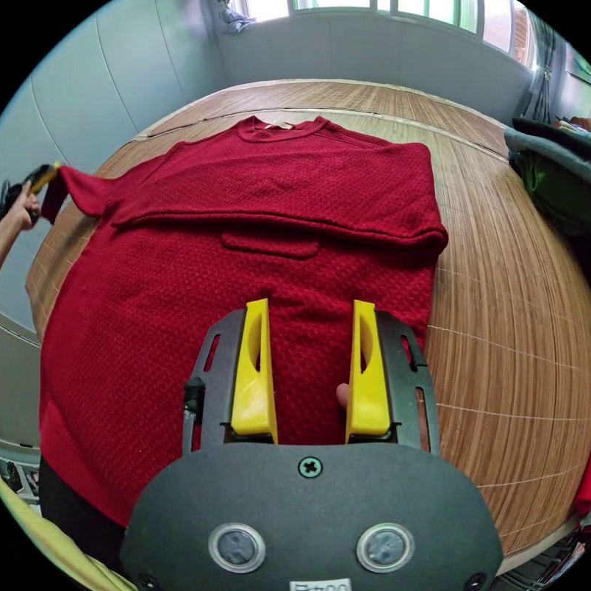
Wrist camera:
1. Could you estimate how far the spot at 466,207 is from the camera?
Approx. 25.0 cm
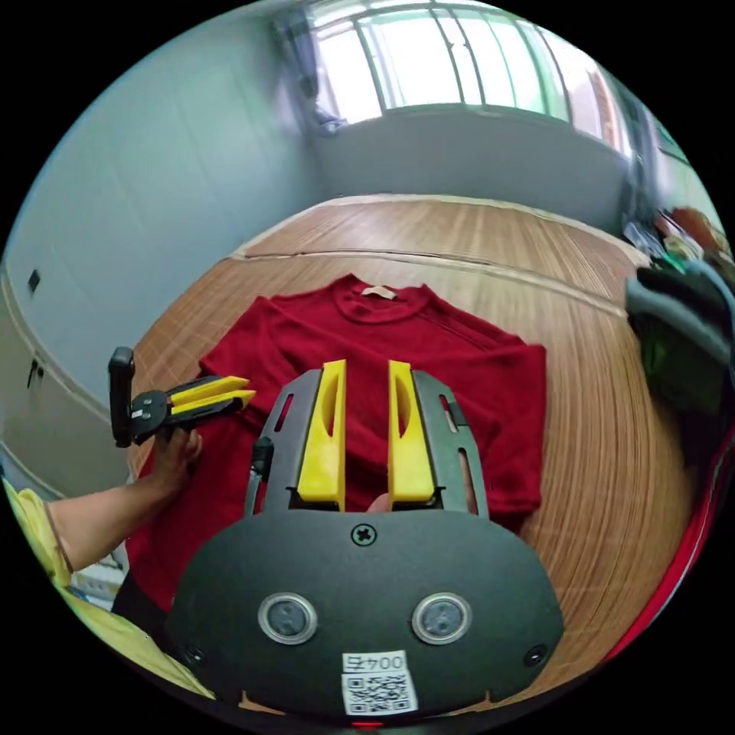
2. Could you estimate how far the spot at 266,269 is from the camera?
Approx. 69.1 cm
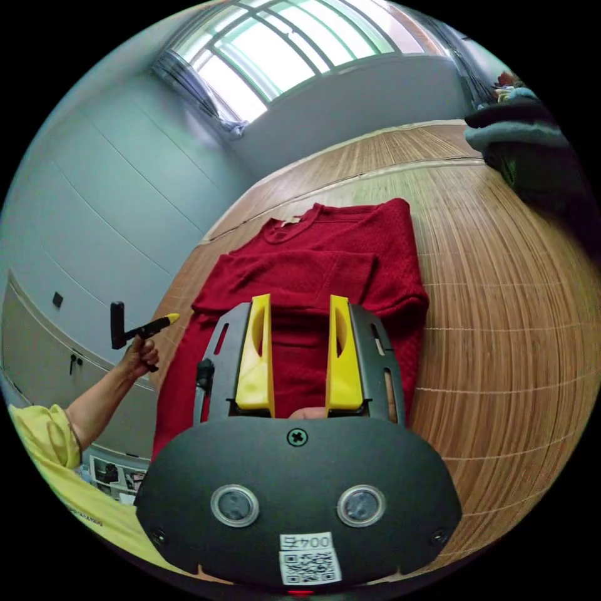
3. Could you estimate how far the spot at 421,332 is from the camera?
Approx. 18.8 cm
